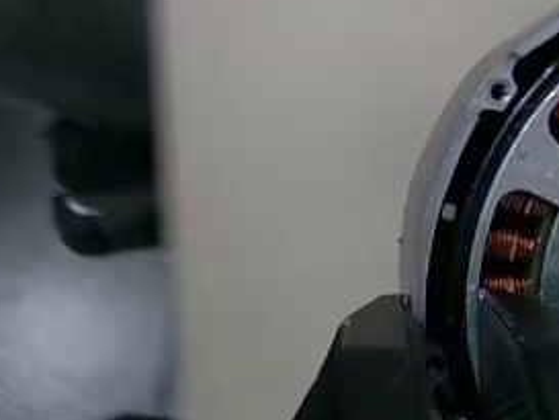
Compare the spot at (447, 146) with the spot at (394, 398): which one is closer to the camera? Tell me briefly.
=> The spot at (394, 398), by the look of it.
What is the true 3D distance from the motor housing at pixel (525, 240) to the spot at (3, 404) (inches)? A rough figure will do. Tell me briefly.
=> The distance is about 30 in.
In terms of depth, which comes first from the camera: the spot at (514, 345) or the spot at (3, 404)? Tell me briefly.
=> The spot at (514, 345) is closer.
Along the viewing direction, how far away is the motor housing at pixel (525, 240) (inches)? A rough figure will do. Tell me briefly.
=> Roughly 4 in from the viewpoint.
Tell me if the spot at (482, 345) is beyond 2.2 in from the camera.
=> Yes.
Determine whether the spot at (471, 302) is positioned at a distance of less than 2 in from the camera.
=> No.
